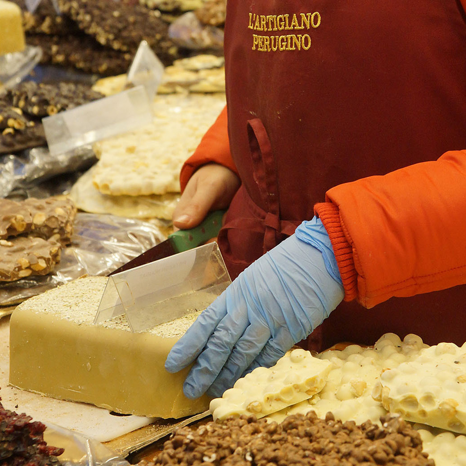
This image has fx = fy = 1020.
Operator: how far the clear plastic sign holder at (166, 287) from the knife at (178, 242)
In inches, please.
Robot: ~7.8 inches.
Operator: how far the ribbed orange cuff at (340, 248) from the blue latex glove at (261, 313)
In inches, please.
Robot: ~4.0 inches.
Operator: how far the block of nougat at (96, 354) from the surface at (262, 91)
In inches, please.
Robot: ~12.9 inches.
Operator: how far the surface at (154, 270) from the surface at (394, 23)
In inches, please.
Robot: ~13.3 inches.
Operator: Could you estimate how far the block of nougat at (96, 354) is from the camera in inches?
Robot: ~40.0 inches.
